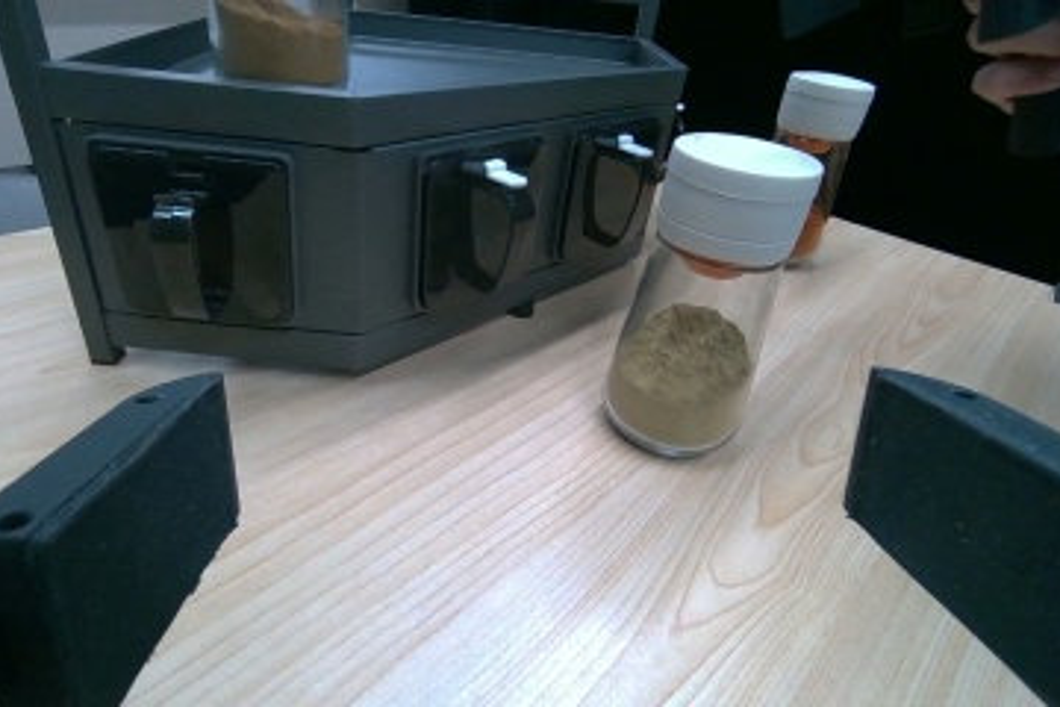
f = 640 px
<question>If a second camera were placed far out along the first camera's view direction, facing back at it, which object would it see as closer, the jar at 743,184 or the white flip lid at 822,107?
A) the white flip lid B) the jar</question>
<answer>A</answer>
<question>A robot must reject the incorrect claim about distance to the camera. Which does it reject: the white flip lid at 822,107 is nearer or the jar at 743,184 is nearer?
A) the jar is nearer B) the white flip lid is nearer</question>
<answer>B</answer>
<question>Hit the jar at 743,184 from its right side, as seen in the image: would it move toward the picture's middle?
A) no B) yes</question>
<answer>B</answer>
